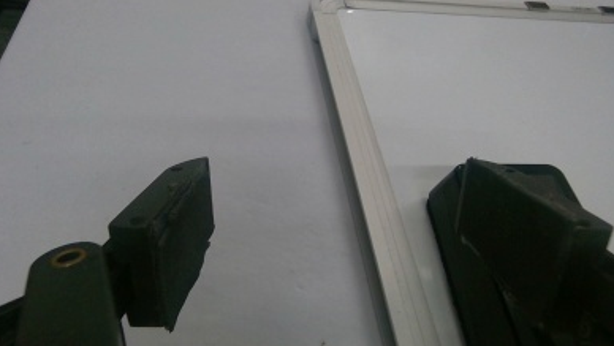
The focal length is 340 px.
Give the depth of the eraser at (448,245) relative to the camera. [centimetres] That's 14.1 cm.
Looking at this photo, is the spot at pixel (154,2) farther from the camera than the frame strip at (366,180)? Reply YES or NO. YES
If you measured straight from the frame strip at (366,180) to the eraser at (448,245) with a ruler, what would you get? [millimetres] approx 43 mm
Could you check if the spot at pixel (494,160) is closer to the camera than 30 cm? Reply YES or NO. YES
